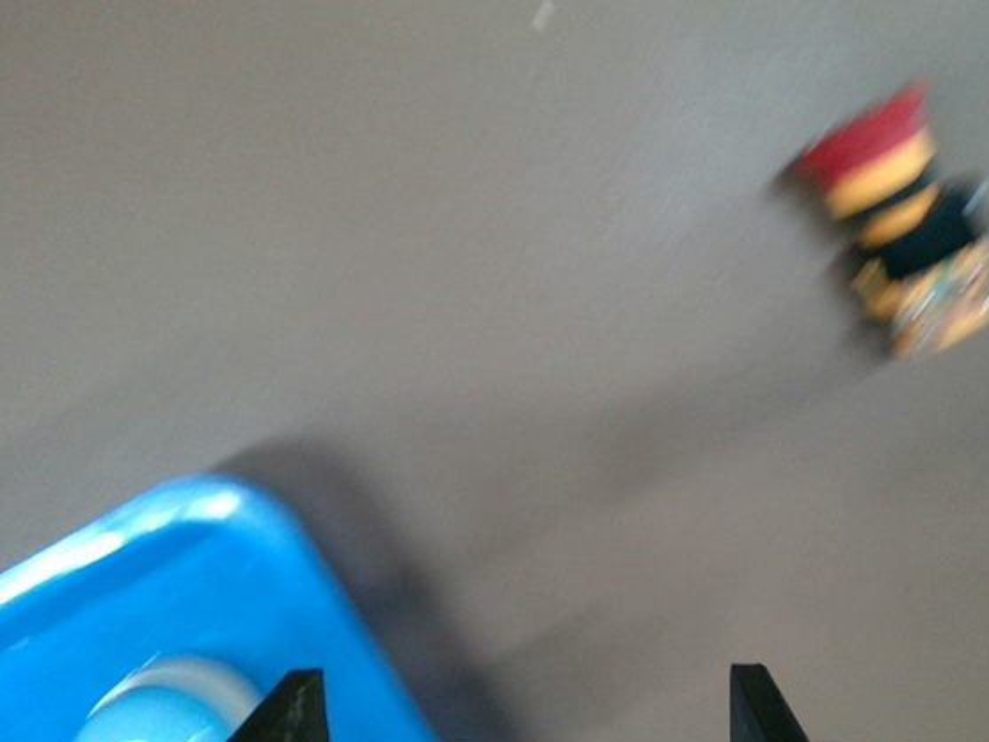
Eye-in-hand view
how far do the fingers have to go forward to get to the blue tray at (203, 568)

It's 9.8cm.

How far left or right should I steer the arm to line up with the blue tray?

Approximately 12.9cm left.

